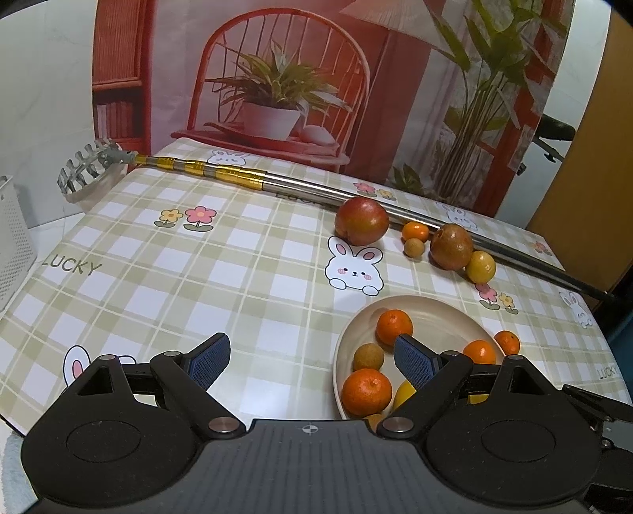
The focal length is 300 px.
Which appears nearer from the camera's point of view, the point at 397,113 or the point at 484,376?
the point at 484,376

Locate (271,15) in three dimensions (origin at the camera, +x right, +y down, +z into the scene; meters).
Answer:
(-0.087, -0.540, 0.462)

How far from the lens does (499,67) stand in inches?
19.61

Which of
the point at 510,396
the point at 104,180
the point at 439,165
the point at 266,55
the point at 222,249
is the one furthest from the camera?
the point at 439,165

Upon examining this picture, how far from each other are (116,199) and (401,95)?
0.62 m

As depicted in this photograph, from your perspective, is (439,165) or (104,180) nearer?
(104,180)

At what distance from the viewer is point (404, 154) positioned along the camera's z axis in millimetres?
694

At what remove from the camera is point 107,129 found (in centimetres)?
60.4

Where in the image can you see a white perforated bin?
[12, 233]

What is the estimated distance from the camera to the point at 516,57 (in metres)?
0.47

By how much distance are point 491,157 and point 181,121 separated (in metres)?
0.82

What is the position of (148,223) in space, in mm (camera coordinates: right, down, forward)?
(-204, -54, 327)

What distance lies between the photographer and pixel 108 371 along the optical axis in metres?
0.08

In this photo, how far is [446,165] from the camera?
0.70 meters

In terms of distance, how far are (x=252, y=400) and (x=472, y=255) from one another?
1.092 ft

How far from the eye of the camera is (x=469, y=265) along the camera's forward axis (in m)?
0.37

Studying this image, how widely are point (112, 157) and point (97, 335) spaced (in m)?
0.37

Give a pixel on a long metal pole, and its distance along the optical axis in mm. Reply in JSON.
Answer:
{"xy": [300, 185], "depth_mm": 422}

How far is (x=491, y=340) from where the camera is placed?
0.27 metres
